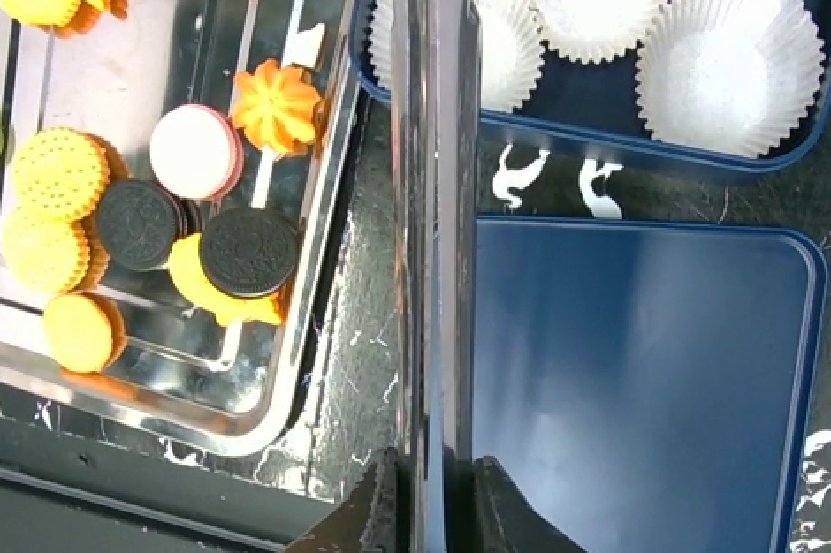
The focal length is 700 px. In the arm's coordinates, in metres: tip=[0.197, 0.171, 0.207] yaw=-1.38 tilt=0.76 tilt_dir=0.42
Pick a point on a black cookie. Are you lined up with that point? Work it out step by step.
Black cookie: pixel (250, 246)
Where the gripper would land if it went straight down: (527, 365)
Gap right in the image: about -0.130 m
Gap up in the image: about 0.058 m
Image right, in the arm's axes = (cos(yaw), sin(yaw)) = (cos(-1.38), sin(-1.38)) = (0.190, -0.982)
Image up, in the arm's axes = (-sin(yaw), cos(yaw)) = (0.982, 0.190)
Move = gap right * image right + gap up * image up = -0.130 * (0.190, -0.982) + 0.058 * (0.982, 0.190) = (0.032, 0.139) m
Goal = tip + move = (0.197, 0.171) + (0.032, 0.139) = (0.229, 0.310) m
Distance to move = sqrt(0.032^2 + 0.139^2) = 0.143 m
Lined up (within 0.02 m)? 0.143 >= 0.02, so no
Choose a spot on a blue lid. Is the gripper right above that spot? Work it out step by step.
Blue lid: pixel (646, 352)
Where the gripper would land if it went straight down: (527, 365)
Gap right in the image: about 0.055 m
Gap up in the image: about 0.007 m
Image right, in the arm's axes = (cos(yaw), sin(yaw)) = (cos(-1.38), sin(-1.38)) = (0.190, -0.982)
Image up, in the arm's axes = (-sin(yaw), cos(yaw)) = (0.982, 0.190)
Move = gap right * image right + gap up * image up = 0.055 * (0.190, -0.982) + 0.007 * (0.982, 0.190) = (0.017, -0.053) m
Goal = tip + move = (0.197, 0.171) + (0.017, -0.053) = (0.214, 0.118) m
Distance to move = sqrt(0.017^2 + (-0.053)^2) = 0.056 m
Lined up (within 0.02 m)? 0.056 >= 0.02, so no
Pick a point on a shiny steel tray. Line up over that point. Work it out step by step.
Shiny steel tray: pixel (211, 387)
Where the gripper would land if it went straight down: (527, 365)
Gap right in the image: about -0.169 m
Gap up in the image: about -0.015 m
Image right, in the arm's axes = (cos(yaw), sin(yaw)) = (cos(-1.38), sin(-1.38)) = (0.190, -0.982)
Image up, in the arm's axes = (-sin(yaw), cos(yaw)) = (0.982, 0.190)
Move = gap right * image right + gap up * image up = -0.169 * (0.190, -0.982) + (-0.015) * (0.982, 0.190) = (-0.047, 0.163) m
Goal = tip + move = (0.197, 0.171) + (-0.047, 0.163) = (0.150, 0.334) m
Distance to move = sqrt((-0.047)^2 + 0.163^2) = 0.170 m
Lined up before moving (within 0.02 m)? 0.170 >= 0.02, so no
